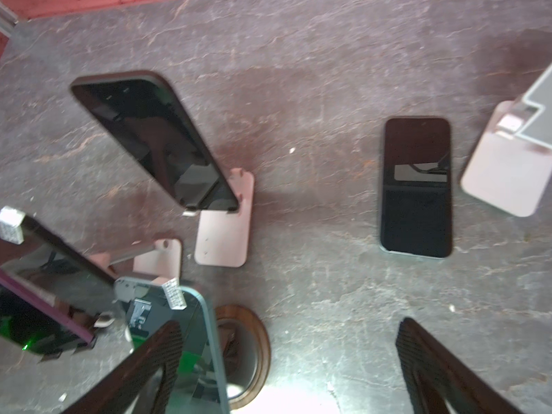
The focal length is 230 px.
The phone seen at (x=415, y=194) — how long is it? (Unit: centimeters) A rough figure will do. approximately 15 centimetres
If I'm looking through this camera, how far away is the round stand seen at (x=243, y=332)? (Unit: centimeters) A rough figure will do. approximately 25 centimetres
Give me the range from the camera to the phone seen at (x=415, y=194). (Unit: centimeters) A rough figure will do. approximately 25 centimetres
